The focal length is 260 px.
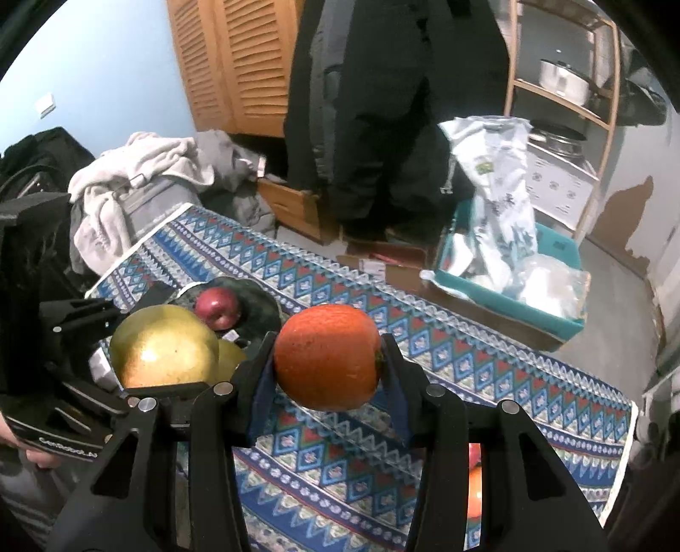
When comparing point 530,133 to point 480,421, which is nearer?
point 480,421

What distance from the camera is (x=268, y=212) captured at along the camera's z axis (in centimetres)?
103.7

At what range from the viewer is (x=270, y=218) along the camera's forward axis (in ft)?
3.426

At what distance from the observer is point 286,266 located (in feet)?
1.510

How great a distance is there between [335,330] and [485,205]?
0.461m

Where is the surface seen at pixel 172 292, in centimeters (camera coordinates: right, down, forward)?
(-31.1, 3.6, 45.6)

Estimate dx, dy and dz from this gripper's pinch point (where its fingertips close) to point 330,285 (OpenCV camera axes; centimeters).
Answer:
(0.0, -2.0, 29.5)

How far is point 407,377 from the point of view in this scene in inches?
3.27

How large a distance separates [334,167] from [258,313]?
0.357 metres

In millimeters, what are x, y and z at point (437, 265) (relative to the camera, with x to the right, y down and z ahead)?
(219, -19, 502)

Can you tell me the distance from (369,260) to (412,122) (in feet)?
1.355

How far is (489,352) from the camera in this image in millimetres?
306

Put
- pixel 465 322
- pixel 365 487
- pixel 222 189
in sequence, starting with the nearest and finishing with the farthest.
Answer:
pixel 365 487 < pixel 465 322 < pixel 222 189

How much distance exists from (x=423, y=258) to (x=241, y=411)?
0.743m

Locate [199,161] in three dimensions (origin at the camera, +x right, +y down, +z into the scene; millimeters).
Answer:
(-390, -343, 669)

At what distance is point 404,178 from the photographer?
1.899ft

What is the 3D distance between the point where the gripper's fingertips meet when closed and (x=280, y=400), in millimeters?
211

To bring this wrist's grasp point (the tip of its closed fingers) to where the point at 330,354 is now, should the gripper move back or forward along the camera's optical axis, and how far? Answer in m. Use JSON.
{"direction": "back", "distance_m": 0.041}

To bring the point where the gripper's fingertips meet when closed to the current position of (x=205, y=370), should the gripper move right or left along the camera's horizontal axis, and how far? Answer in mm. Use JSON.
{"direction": "left", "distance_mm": 71}

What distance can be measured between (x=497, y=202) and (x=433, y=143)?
0.180 m

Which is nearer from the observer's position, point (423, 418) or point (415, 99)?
point (423, 418)

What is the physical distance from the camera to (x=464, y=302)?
451 mm

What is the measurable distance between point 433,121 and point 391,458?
57.1 centimetres

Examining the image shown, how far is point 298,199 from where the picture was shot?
0.905 m

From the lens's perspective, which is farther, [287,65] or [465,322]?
[287,65]

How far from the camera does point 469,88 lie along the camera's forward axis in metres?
0.375

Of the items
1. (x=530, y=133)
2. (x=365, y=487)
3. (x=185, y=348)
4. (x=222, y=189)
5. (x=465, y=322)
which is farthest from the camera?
(x=222, y=189)
